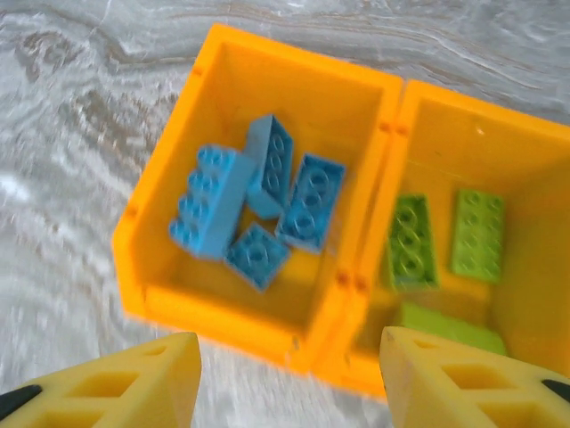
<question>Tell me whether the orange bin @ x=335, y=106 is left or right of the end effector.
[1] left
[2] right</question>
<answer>2</answer>
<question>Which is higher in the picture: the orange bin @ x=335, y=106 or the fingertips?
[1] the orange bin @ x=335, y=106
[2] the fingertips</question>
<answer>1</answer>
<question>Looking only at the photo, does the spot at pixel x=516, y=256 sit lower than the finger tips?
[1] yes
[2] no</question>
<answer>2</answer>
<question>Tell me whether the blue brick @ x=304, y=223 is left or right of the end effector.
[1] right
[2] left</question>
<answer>1</answer>
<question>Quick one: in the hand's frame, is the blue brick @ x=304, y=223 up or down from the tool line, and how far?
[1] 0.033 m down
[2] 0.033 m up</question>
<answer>1</answer>
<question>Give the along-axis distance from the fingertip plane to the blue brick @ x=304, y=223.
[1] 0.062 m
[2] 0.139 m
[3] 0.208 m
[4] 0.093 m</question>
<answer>2</answer>
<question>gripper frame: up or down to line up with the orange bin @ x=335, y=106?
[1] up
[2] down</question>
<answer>1</answer>
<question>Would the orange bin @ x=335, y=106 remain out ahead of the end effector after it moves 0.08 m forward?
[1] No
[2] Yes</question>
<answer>2</answer>
